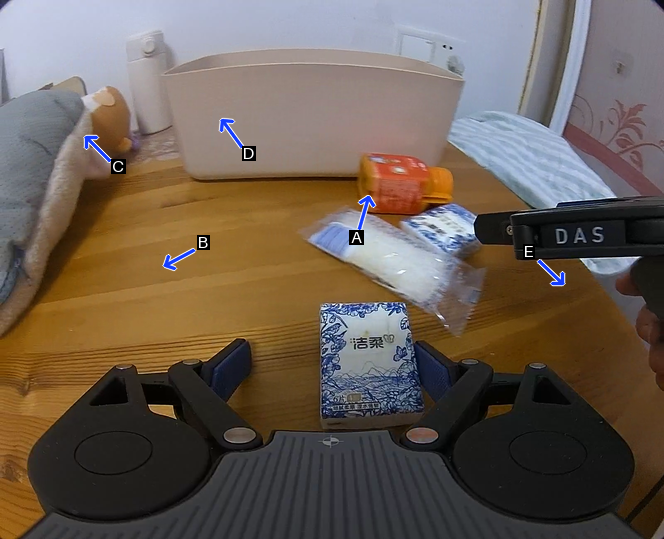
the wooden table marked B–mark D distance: 5 in
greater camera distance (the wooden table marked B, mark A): mark A
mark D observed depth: 9 in
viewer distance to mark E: 9 in
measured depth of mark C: 9 in
